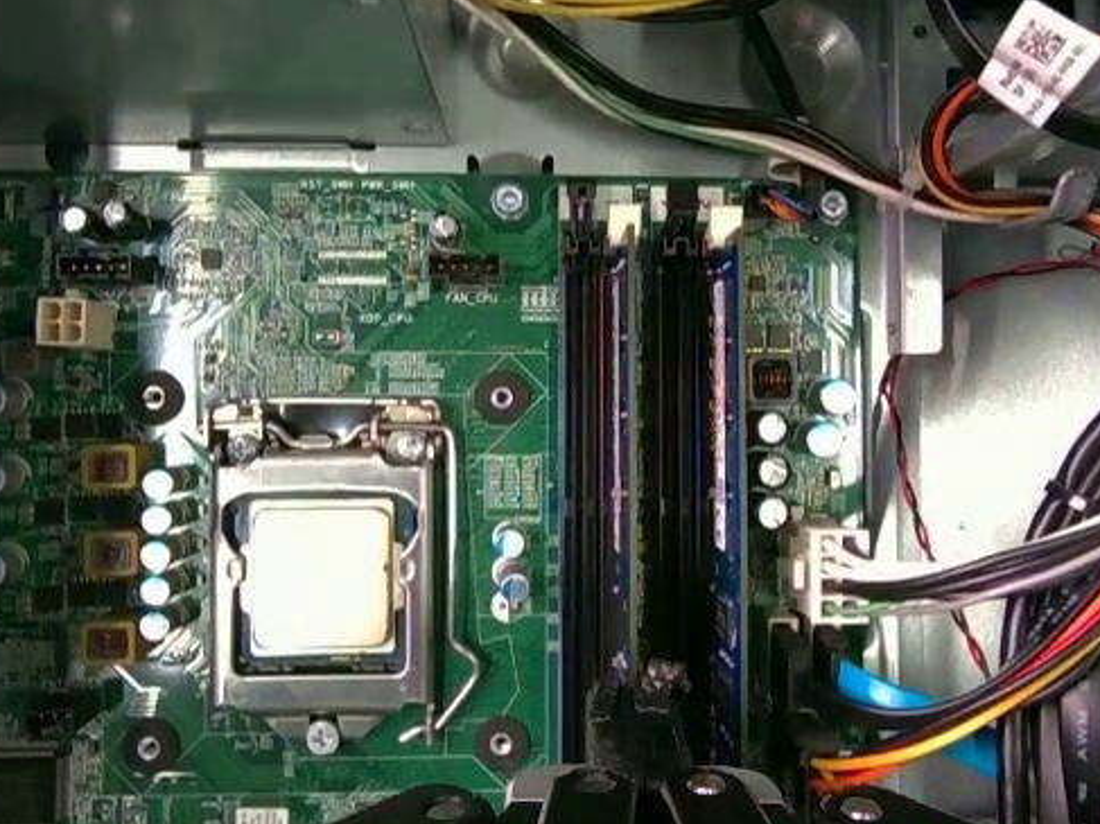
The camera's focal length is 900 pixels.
<question>Quick check: width of the square silver processor socket, in m? Format: JSON</question>
<answer>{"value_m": 0.031}</answer>
<question>How far from the camera would you say the pale end clips is, in m? Format: JSON</question>
<answer>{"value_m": 0.177}</answer>
<question>What depth does the camera see the green motherboard at, in m? Format: JSON</question>
<answer>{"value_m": 0.197}</answer>
